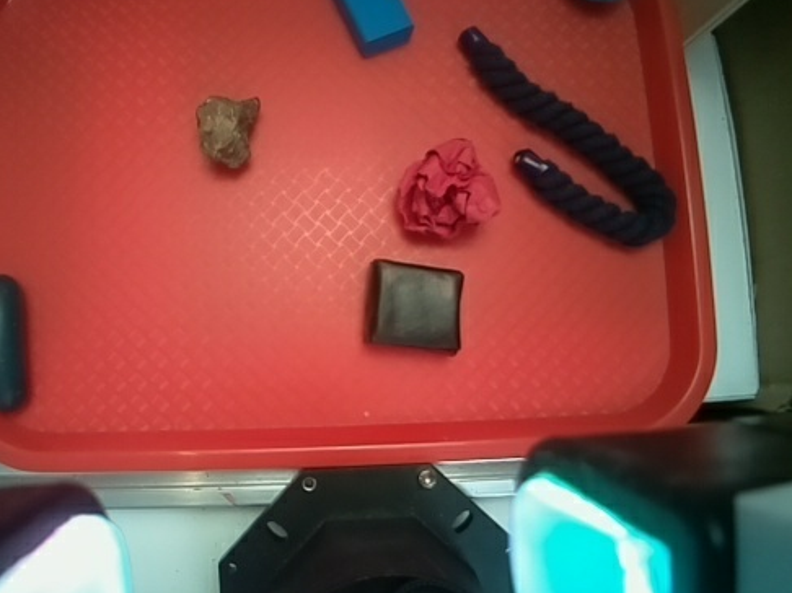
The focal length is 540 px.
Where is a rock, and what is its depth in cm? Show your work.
Location: (228, 129)
Opposite edges: (225, 168), (228, 98)
Apparent size = √((228 - 225)² + (168 - 98)²) = 70 px
Real size ≈ 3.4 cm
Distance from the camera = focal length · real size / apparent size = 540 · 3.4 / 70 = 26.2 cm
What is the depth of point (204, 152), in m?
0.289
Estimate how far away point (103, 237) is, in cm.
28.4
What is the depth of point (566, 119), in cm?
28.1
